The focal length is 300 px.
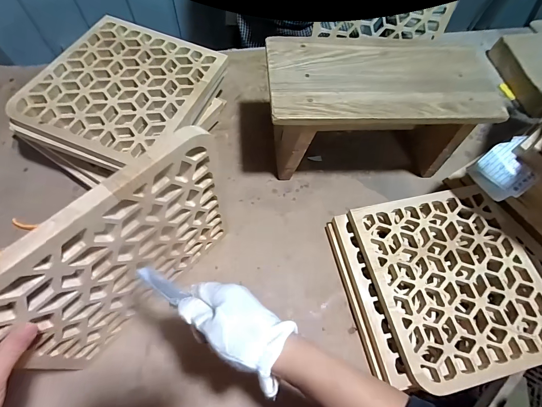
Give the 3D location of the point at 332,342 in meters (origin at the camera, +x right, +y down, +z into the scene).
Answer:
(0.102, 0.229, 0.498)

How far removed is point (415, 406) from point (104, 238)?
32.3 cm

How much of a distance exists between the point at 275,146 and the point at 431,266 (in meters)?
0.388

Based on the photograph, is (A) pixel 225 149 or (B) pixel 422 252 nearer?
(B) pixel 422 252

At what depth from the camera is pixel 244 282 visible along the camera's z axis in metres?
0.537

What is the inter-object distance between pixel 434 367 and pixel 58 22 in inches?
86.19

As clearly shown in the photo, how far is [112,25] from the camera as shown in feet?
2.100

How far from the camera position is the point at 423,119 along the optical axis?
48.2 centimetres

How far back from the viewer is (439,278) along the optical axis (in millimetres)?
516

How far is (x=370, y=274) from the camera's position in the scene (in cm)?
51.7

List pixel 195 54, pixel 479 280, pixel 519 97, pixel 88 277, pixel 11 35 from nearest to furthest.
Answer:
pixel 88 277 < pixel 479 280 < pixel 195 54 < pixel 519 97 < pixel 11 35

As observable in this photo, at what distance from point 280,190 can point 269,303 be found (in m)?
0.227

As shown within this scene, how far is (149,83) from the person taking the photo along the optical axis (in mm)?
572

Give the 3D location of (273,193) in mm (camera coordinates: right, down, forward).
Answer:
(6, -21, 618)

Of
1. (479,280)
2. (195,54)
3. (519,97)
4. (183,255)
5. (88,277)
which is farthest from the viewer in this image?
(519,97)

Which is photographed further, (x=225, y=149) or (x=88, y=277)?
(x=225, y=149)

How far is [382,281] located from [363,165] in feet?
0.907

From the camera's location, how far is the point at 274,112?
0.456 meters

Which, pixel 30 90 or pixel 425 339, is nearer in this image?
pixel 425 339

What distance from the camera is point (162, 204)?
347 millimetres

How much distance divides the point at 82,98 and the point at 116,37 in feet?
0.592

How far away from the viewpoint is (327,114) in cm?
46.8

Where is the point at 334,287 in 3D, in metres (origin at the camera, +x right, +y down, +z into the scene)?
(0.116, 0.153, 0.548)
